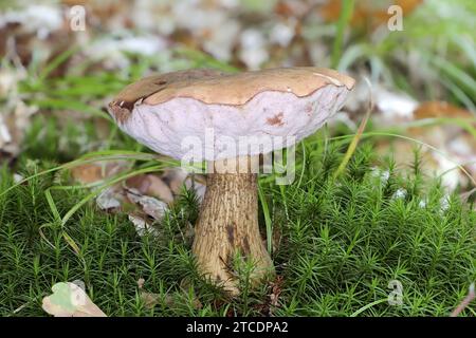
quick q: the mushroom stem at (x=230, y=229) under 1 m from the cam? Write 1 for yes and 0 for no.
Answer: 1
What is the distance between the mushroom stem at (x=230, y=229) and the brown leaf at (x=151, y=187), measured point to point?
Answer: around 0.153 m
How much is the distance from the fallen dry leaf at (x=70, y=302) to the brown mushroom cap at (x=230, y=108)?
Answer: around 0.133 m
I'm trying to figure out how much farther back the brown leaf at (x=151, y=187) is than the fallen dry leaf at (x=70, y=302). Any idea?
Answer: around 0.174 m
